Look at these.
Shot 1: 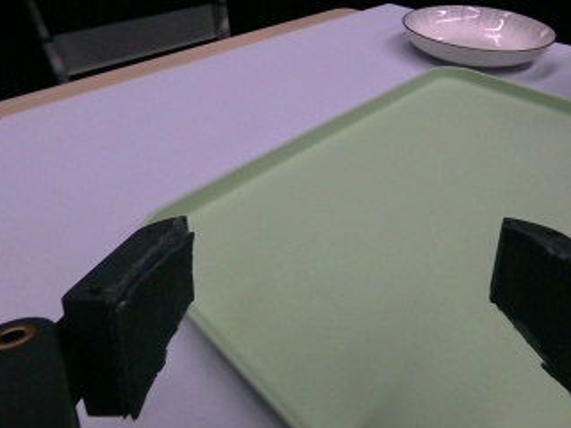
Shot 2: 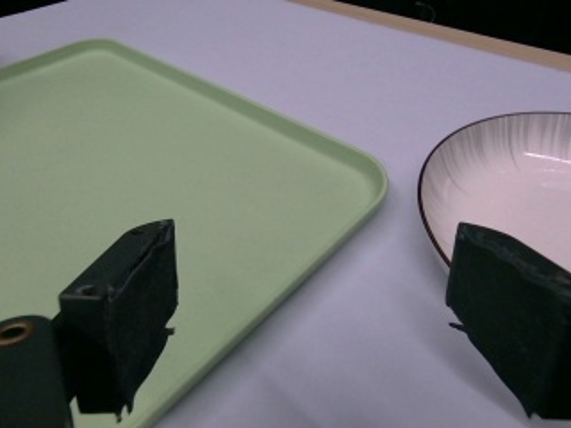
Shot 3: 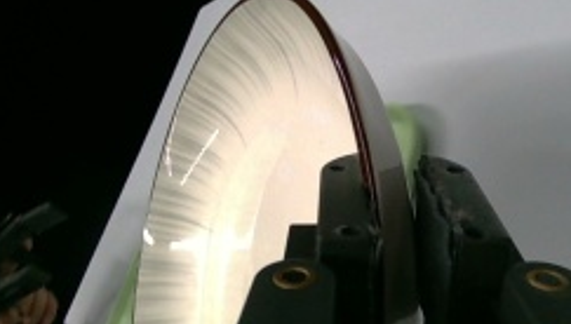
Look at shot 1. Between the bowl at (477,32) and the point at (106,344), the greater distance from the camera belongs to the bowl at (477,32).
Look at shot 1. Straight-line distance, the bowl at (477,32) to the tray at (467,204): 38 cm.
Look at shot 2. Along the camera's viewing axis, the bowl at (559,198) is 23 cm out.
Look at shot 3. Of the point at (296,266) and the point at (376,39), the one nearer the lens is the point at (296,266).
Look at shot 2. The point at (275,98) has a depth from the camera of 33 cm.
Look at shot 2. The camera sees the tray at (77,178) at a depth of 26 cm.
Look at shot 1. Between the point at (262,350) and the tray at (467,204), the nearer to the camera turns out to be the point at (262,350).
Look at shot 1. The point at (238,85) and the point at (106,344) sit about 39 cm from each other.
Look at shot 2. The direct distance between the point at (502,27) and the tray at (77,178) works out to 146 cm.
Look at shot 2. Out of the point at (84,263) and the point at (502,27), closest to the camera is the point at (84,263).
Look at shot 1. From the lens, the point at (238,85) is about 42 cm away.
